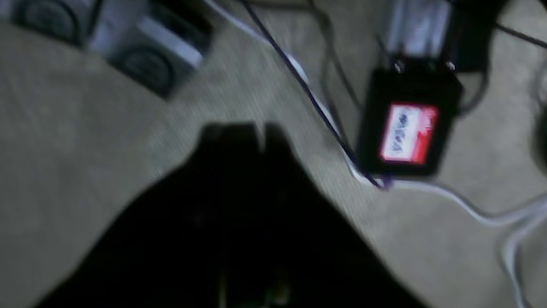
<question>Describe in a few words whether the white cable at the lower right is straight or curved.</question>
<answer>Curved and loose</answer>
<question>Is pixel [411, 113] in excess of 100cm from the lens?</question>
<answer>no</answer>
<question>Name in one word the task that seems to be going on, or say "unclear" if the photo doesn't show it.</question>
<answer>Unclear</answer>
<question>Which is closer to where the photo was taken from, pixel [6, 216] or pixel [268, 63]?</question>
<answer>The nearer one is pixel [268, 63].</answer>
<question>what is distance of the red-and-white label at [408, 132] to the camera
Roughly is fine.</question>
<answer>56cm, roughly.</answer>
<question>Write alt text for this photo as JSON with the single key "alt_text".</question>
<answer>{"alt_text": "Blurry wrist-camera view of a dark gripper over a grey surface with loose cables, a black box with a red-and-white label, and small boxy objects at the upper left."}</answer>
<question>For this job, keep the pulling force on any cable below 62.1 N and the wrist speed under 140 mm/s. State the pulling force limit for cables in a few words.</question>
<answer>Below 62.1 N</answer>
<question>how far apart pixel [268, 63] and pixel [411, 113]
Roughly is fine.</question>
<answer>Roughly 18cm.</answer>
